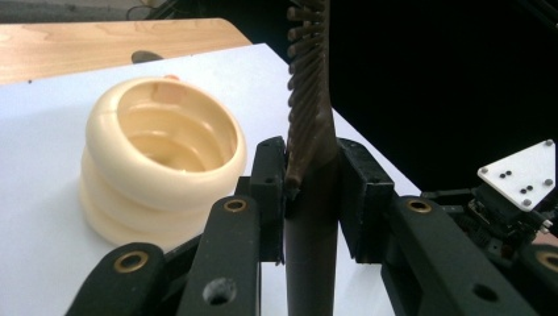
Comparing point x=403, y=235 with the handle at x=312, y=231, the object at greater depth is the handle at x=312, y=231.
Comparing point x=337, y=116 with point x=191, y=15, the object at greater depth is point x=191, y=15.
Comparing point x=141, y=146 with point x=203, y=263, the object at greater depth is point x=141, y=146.
